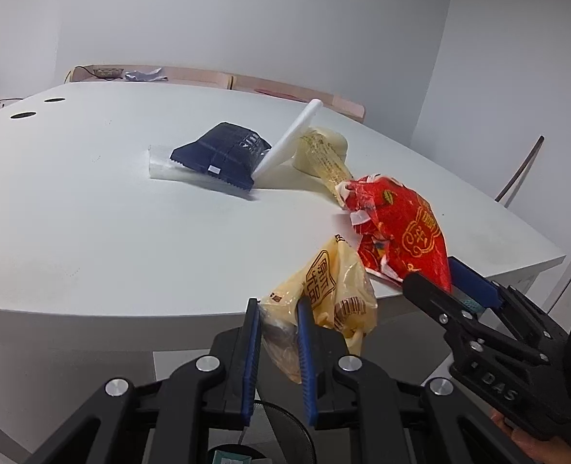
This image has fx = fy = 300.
> What's the distance to pixel (491, 151) from the camera position, in cm?
Around 163.1 cm.
> How much further from the lens than pixel (124, 313) is pixel (452, 128), in cm?
Roughly 180.0 cm.
> How far from pixel (101, 14) is pixel (491, 151), in cm?
My estimate is 258.3 cm.
> Pixel (101, 14) and pixel (334, 10): which is further from the camera?
It's pixel (334, 10).
> What's the spatial distance between pixel (428, 245) and pixel (297, 195), in cm?
Looks like 14.0 cm.
